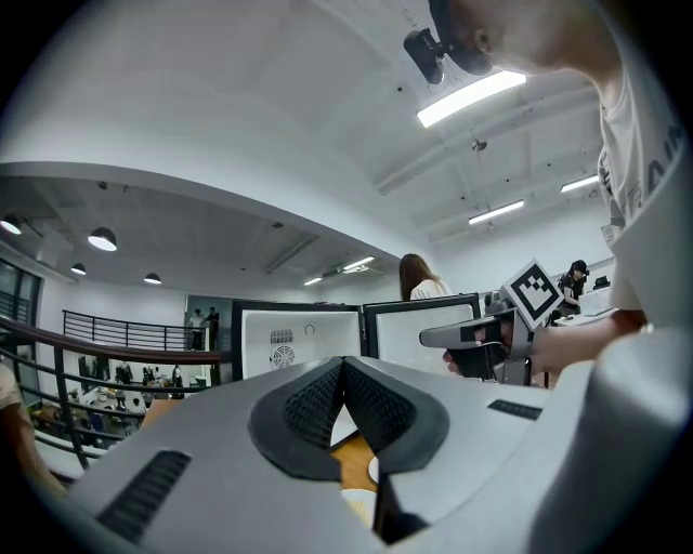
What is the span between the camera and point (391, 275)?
523.1cm

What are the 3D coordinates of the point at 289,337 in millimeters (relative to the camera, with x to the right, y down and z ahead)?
(-194, 228, 579)

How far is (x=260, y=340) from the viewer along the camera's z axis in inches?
19.72

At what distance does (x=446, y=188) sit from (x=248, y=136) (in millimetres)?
3456

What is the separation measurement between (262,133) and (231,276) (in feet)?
13.325

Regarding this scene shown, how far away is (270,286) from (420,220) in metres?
4.770

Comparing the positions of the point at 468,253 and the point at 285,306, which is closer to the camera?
the point at 285,306

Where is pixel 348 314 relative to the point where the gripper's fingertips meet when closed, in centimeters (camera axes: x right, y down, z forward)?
(1.4, 7.5, 43.3)

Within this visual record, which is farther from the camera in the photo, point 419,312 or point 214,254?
point 214,254

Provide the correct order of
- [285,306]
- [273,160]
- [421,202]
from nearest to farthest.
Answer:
1. [285,306]
2. [273,160]
3. [421,202]

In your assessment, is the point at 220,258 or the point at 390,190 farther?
the point at 220,258

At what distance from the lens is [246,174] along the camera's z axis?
1.206 meters

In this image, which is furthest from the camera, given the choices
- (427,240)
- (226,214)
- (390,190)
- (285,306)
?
(427,240)

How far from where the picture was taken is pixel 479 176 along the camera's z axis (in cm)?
233.1

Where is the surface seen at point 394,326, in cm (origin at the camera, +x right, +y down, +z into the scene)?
(17.5, 16.4, 51.1)

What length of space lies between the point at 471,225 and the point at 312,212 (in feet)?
13.776

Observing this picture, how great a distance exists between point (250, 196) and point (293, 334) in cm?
123.1

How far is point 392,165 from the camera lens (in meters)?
2.502

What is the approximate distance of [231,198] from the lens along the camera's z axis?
113.1cm

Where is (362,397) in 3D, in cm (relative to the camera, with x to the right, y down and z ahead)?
(1.2, 7.1, 8.2)

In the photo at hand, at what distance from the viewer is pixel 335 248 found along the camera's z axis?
4068 millimetres

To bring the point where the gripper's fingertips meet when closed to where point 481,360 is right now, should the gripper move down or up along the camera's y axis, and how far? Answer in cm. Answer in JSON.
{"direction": "down", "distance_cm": 5.5}

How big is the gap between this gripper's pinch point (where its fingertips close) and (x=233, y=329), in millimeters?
291

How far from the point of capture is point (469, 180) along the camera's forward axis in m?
2.448

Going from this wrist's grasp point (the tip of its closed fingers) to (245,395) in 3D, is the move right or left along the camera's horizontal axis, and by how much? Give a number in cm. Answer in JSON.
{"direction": "left", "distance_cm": 5.0}

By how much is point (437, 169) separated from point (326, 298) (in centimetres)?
479.4

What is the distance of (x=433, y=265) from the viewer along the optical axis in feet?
13.976
